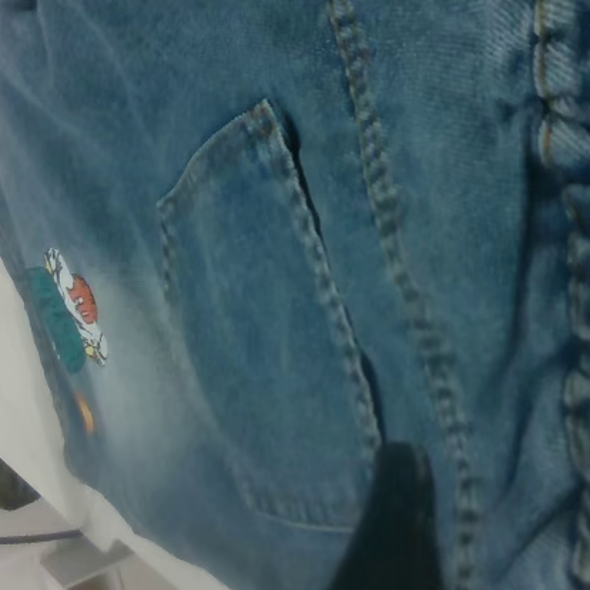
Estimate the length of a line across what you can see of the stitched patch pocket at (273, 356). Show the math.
True span ≈ 12.1 cm
Opposite edges: (204, 145), (330, 526)
Span in pixels = √((330 − 204)² + (526 − 145)²) = 401 px
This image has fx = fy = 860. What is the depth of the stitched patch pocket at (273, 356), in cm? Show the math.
Depth = focal length × true span / span in pixels = 860 × 12.1 / 401 = 26.0 cm
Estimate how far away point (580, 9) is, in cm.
13.3
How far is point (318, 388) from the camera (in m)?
0.244
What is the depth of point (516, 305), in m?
0.163
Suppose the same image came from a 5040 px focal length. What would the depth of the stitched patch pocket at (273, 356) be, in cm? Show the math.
Depth = focal length × true span / span in pixels = 5040 × 12.1 / 401 = 152.1 cm
